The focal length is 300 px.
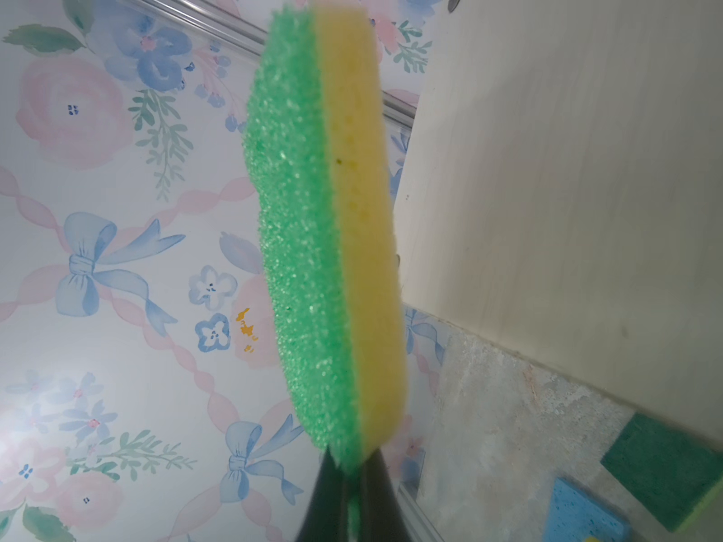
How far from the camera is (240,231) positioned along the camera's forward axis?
52.8 centimetres

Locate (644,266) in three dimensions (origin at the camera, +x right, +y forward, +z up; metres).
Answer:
(0.070, 0.078, 0.001)

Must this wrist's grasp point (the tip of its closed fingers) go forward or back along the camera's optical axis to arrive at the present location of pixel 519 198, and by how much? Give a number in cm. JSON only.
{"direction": "forward", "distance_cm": 2.2}

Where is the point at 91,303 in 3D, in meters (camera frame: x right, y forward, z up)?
(-0.403, 0.441, -0.045)

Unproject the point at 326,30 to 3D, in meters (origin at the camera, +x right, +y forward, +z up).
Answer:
(-0.008, 0.066, 0.049)

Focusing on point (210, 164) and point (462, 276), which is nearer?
point (462, 276)

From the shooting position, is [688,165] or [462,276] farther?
[462,276]

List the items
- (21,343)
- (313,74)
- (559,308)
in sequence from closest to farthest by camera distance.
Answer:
(313,74) → (559,308) → (21,343)

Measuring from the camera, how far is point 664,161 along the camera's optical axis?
0.078m

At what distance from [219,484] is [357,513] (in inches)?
23.77

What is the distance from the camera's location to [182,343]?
1.614 ft

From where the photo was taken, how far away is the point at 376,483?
2.70 inches

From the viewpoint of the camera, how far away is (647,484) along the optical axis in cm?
31.7

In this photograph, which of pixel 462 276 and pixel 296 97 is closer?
pixel 296 97

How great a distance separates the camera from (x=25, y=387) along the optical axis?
0.414 meters

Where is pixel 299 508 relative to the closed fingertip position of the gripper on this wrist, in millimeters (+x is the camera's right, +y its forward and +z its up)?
(-119, 504, -390)

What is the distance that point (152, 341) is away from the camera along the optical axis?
47.5 cm

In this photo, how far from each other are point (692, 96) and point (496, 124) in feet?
0.223

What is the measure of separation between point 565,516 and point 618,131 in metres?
0.463

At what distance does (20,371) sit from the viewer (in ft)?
1.348

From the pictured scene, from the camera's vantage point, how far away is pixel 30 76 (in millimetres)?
415

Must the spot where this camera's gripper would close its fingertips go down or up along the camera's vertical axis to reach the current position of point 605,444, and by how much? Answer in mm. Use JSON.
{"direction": "down", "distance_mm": 143}

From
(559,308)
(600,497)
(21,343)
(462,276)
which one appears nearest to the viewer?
(559,308)

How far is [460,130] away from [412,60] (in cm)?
43.4

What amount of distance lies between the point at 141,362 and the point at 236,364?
0.462 feet

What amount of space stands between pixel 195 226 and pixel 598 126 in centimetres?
53.5

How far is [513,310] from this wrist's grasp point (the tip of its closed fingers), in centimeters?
7.0
